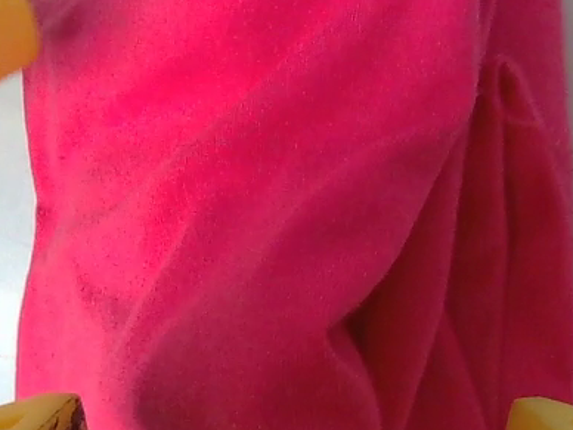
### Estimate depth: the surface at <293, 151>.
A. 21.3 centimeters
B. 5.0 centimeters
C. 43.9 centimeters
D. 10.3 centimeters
D

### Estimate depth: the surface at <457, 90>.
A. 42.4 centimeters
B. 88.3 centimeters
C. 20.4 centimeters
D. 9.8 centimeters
D

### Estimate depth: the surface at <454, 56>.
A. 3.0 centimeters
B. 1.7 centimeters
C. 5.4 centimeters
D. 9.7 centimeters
D

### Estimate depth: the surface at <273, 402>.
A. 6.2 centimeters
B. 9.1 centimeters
B

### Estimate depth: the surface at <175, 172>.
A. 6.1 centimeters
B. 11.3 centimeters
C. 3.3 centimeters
B

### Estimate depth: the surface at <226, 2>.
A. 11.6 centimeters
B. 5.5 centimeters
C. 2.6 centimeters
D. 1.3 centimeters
A

